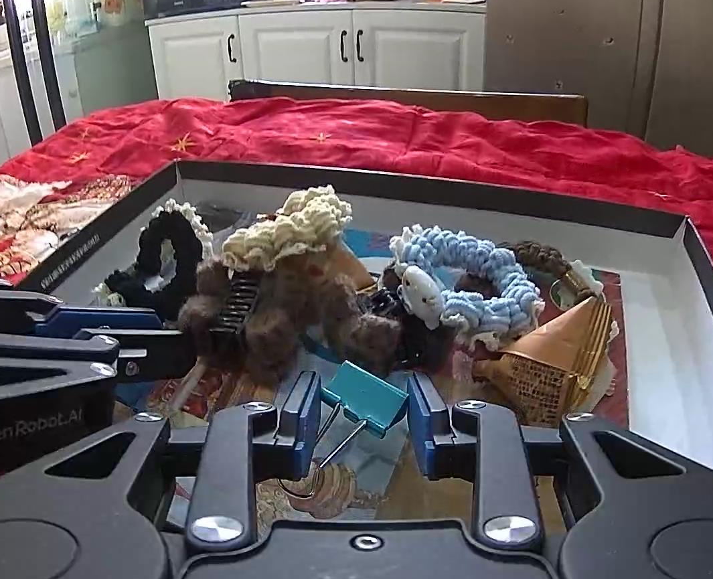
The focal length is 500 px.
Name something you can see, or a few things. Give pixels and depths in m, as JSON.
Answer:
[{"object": "teal binder clip", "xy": [366, 397], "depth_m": 0.134}, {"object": "brown furry clip", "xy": [275, 330], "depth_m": 0.182}]

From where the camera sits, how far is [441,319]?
0.591 feet

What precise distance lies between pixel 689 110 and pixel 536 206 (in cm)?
112.7

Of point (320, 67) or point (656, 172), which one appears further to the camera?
point (320, 67)

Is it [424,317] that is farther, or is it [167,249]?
[167,249]

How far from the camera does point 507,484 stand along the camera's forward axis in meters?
0.068

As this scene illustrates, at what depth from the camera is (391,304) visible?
19.2cm

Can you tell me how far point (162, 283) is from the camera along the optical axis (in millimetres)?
227

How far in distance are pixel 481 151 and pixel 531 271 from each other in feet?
0.641

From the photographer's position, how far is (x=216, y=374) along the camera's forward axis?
200 millimetres

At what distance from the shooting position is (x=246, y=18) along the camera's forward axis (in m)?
1.591

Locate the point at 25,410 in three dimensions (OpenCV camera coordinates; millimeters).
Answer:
(-74, 28, 92)

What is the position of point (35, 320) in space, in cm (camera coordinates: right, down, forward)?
(-11.6, 1.3, 15.4)

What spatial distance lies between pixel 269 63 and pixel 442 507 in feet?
5.908

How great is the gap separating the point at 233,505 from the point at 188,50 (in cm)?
203.9

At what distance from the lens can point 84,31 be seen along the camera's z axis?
5.222ft

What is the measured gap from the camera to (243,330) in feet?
0.606

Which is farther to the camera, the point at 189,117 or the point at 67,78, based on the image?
the point at 67,78
